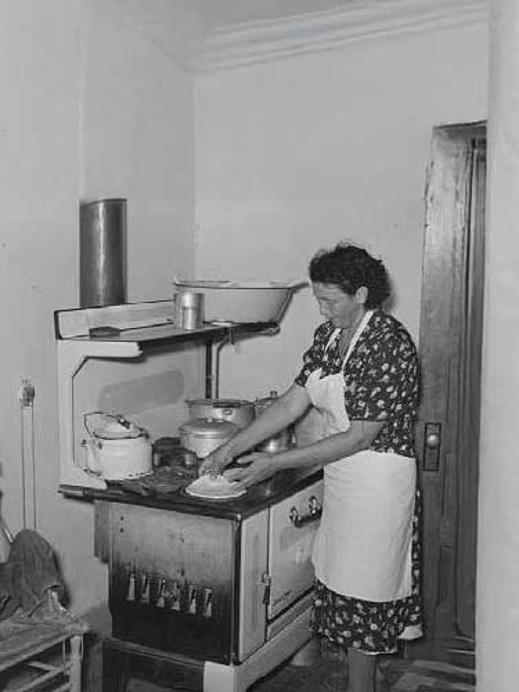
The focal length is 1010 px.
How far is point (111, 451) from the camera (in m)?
3.402
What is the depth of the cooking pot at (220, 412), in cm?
380.7
